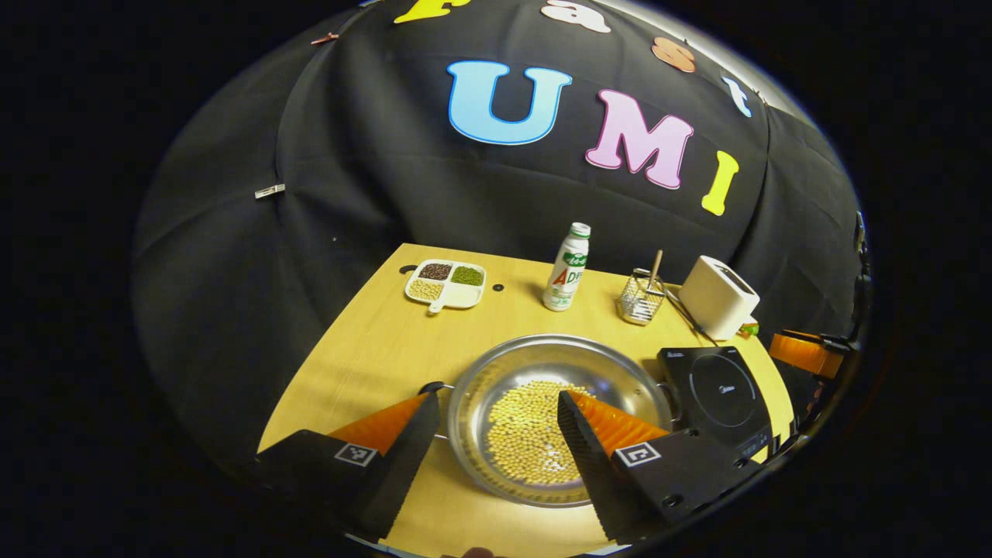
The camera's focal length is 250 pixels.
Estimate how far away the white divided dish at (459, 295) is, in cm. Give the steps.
Actual size ≈ 16.4 cm
Edges: (406, 283), (483, 291)
Size in pixels = √((483 − 406)² + (291 − 283)²) = 77 px
Distance = focal length × actual size / size in pixels = 250 × 16.4 / 77 = 53.2 cm
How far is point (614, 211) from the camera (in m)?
0.674
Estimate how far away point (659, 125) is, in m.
0.482
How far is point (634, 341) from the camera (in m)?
0.448
